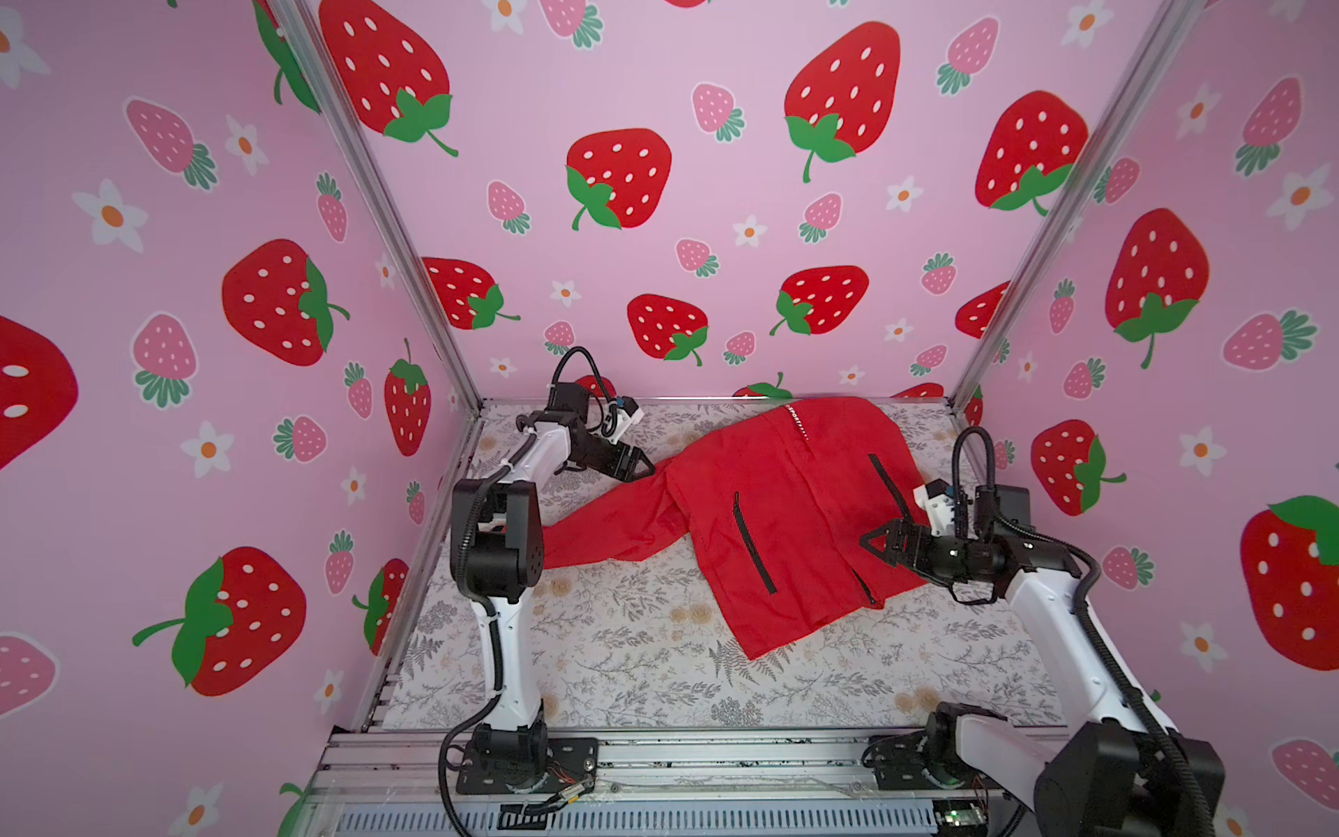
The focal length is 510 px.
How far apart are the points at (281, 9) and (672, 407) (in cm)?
88.6
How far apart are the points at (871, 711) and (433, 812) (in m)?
0.659
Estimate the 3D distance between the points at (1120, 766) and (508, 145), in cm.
107.1
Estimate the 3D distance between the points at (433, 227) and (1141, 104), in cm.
117.4
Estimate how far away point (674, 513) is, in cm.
96.0
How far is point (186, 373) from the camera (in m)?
0.560
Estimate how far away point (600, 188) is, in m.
0.896
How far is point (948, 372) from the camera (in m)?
1.205
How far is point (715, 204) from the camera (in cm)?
91.6
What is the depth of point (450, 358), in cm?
113.0
